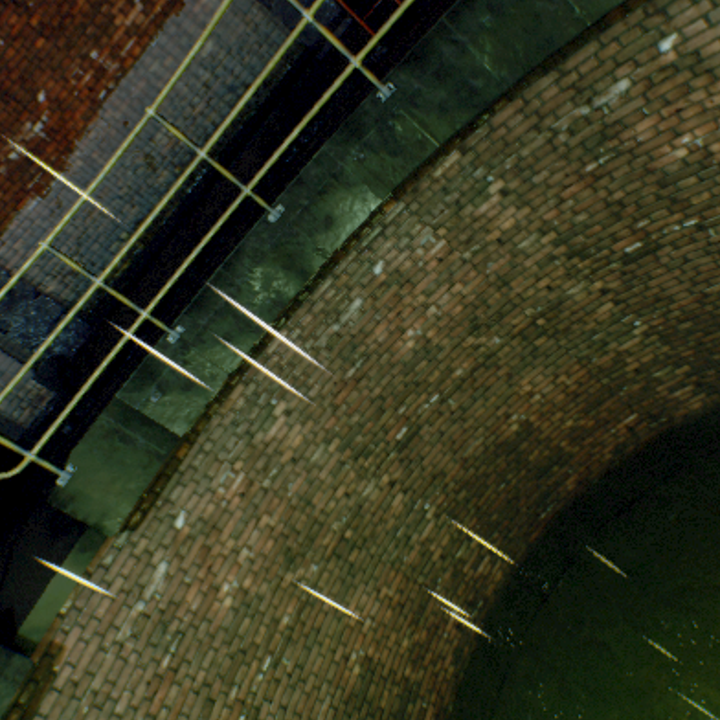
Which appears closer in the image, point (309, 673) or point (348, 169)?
point (348, 169)

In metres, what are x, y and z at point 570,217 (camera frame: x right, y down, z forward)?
(1.92, -1.30, 5.12)

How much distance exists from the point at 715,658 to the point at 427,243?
25.2 ft

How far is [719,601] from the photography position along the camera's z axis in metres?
8.24

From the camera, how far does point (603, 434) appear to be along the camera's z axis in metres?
6.82

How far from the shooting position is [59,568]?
17.2 ft

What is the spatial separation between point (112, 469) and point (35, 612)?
1.18 metres

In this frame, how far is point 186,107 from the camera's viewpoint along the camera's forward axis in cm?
783

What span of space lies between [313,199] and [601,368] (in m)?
3.59

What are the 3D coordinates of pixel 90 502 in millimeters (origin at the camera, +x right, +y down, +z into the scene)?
(-2242, 1162, 5227)

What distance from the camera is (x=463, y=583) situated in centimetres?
721

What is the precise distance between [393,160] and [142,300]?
4.66 meters

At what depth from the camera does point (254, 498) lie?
620cm

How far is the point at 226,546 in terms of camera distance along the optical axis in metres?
6.07

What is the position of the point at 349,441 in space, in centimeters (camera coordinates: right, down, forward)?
(-9, 85, 648)

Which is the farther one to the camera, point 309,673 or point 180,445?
point 309,673

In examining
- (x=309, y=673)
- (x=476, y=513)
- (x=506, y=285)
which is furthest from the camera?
(x=476, y=513)

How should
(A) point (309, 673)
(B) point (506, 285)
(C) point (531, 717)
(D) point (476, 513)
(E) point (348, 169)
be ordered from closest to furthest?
(E) point (348, 169) → (B) point (506, 285) → (A) point (309, 673) → (D) point (476, 513) → (C) point (531, 717)

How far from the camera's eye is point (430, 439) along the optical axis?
6.68 metres

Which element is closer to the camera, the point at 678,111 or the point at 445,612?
the point at 678,111

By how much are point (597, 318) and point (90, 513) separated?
5.01 m

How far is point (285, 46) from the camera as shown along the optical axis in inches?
168

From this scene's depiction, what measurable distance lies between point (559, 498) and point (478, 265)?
331 centimetres
